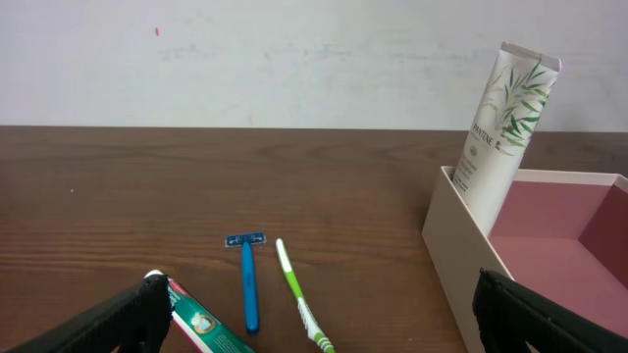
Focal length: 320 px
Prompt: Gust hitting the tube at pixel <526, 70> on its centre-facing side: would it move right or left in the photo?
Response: Right.

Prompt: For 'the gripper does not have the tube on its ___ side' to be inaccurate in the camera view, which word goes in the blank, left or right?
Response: Right.

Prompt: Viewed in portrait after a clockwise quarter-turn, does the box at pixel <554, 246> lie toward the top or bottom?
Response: Bottom.

